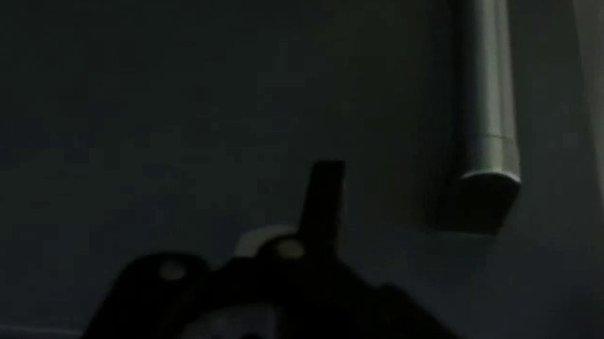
Depth estimate for the door @ (135, 52), please. Use centimetres.
approx. 22.2 centimetres

More than 9.9 centimetres between the camera and the surface at (58, 9)? Yes or no?
yes

The surface at (503, 212) is how far from the camera? Use centimetres.
approx. 18.2 centimetres

How far is the surface at (465, 124) from where the picture was taken? Use centimetres.
approx. 17.5 centimetres

